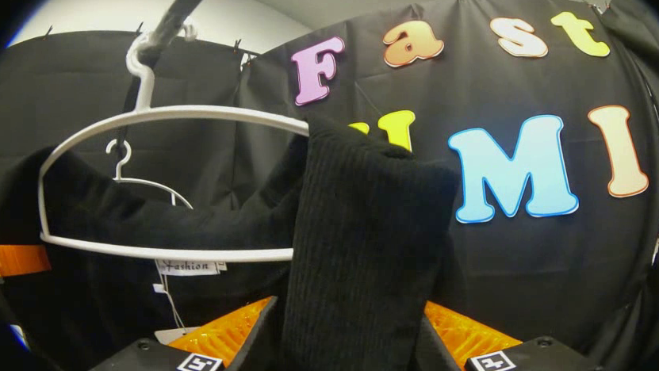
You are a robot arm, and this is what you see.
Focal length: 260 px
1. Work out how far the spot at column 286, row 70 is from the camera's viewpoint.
43.1 in
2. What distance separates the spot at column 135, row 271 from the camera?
5.5 in
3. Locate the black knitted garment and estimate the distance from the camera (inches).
column 364, row 282, 4.3 in
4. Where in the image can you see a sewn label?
column 185, row 266
